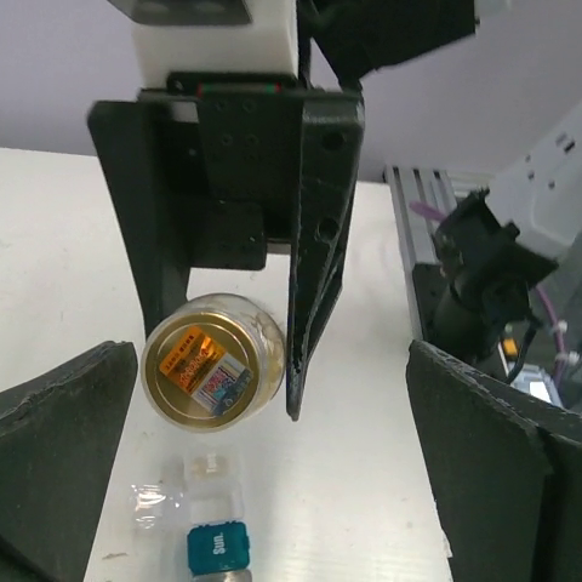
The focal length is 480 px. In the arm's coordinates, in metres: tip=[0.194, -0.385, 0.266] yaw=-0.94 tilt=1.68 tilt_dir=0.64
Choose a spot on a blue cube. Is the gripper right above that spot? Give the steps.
Blue cube: at (216, 549)
Where the gripper would land: (267, 356)
Gap right in the image ≈ -0.023 m
Gap up in the image ≈ 0.011 m (measured parallel to the ground, though from here the point appears below the landing spot)
Image right, in the arm's axes = (cos(yaw), sin(yaw)) = (cos(-0.94), sin(-0.94)) = (0.590, -0.808)
Image up, in the arm's axes = (-sin(yaw), cos(yaw)) = (0.808, 0.590)
Move = gap right × image right + gap up × image up = -0.023 × (0.590, -0.808) + 0.011 × (0.808, 0.590) = (-0.005, 0.025) m
New position = tip + move = (0.194, -0.385) + (-0.005, 0.025) = (0.189, -0.360) m
Distance to move = √((-0.005)² + 0.025²) = 0.025 m
Lined up (within 0.02 m)? 0.025 ≥ 0.02, so no
